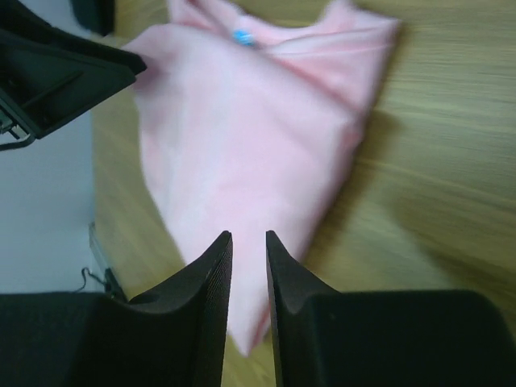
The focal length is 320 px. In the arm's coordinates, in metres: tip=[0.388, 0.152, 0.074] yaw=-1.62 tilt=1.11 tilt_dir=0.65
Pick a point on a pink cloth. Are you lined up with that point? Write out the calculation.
Pink cloth: at (251, 129)
Going straight down, the gripper lands at: (312, 224)
Offset right in the picture ~ -0.044 m
Offset up in the picture ~ 0.054 m
Picture right, in the arm's axes = (cos(yaw), sin(yaw)) = (cos(-1.62), sin(-1.62)) = (-0.049, -0.999)
Picture up, in the arm's axes = (-sin(yaw), cos(yaw)) = (0.999, -0.049)
Move = offset right * picture right + offset up * picture up = -0.044 * (-0.049, -0.999) + 0.054 * (0.999, -0.049) = (0.056, 0.041) m
Target = tip + move = (0.388, 0.152) + (0.056, 0.041) = (0.444, 0.193) m
Distance to move = sqrt(0.056**2 + 0.041**2) = 0.069 m
Lined up (within 0.02 m)? 0.069 >= 0.02, so no
